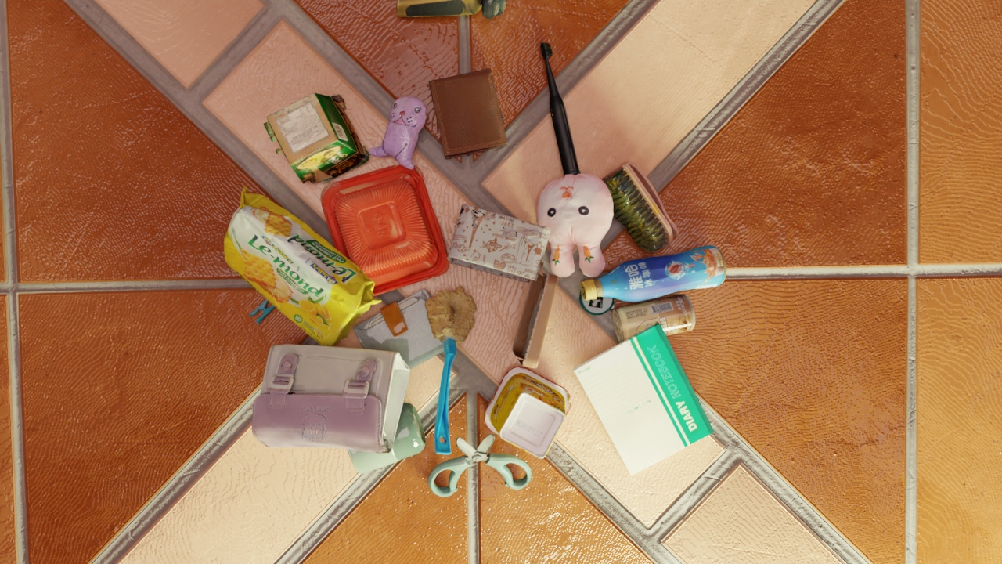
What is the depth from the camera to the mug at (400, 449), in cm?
109.7
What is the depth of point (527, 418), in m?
1.018
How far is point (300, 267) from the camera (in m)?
1.020
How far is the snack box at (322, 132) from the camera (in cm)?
105.8
